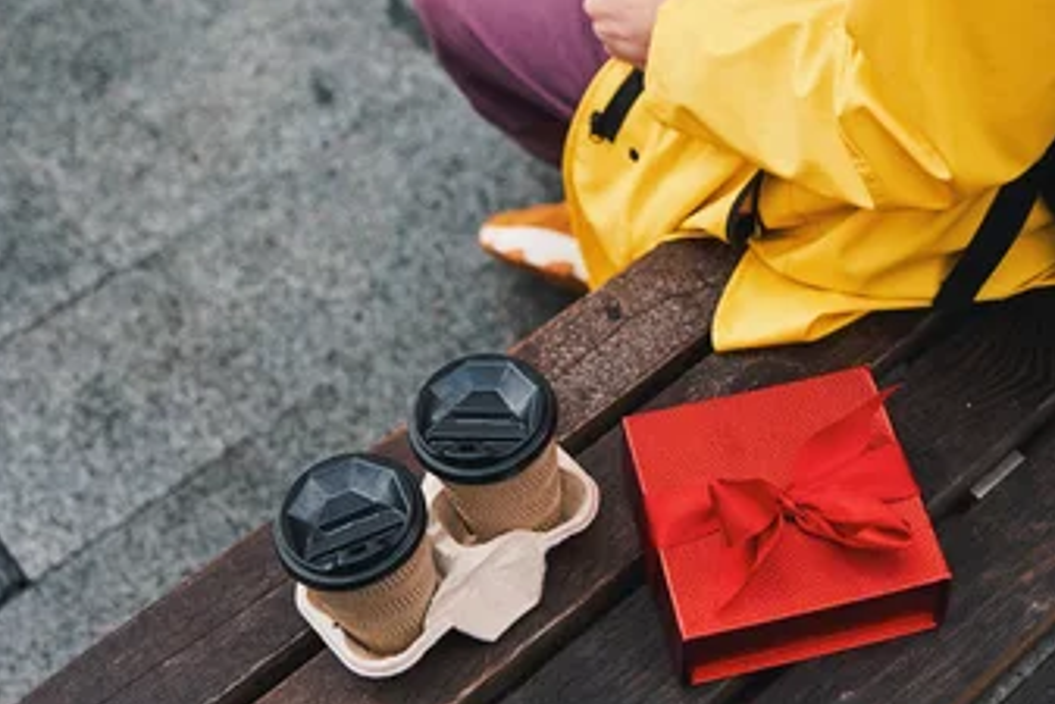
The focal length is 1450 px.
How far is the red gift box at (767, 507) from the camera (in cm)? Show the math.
Edges: (651, 554), (920, 490)
Real span ≈ 25.6 cm
Apparent span = sqrt((920 - 651)^2 + (554 - 490)^2) = 277 px
Distance from the camera = focal length * real span / apparent span = 1450 * 25.6 / 277 = 134.0 cm
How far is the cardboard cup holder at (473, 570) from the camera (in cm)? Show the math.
Edges: (338, 661), (577, 462)
Real span ≈ 29.2 cm
Apparent span = sqrt((577 - 338)^2 + (661 - 462)^2) = 311 px
Distance from the camera = focal length * real span / apparent span = 1450 * 29.2 / 311 = 136.1 cm
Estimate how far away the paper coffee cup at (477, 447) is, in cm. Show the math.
Edges: (486, 353), (486, 541)
Real span ≈ 16.8 cm
Apparent span = 541 - 353 = 188 px
Distance from the camera = focal length * real span / apparent span = 1450 * 16.8 / 188 = 129.6 cm
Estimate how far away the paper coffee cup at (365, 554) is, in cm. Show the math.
Edges: (365, 452), (367, 652)
Real span ≈ 17.1 cm
Apparent span = sqrt((367 - 365)^2 + (652 - 452)^2) = 200 px
Distance from the camera = focal length * real span / apparent span = 1450 * 17.1 / 200 = 124.0 cm
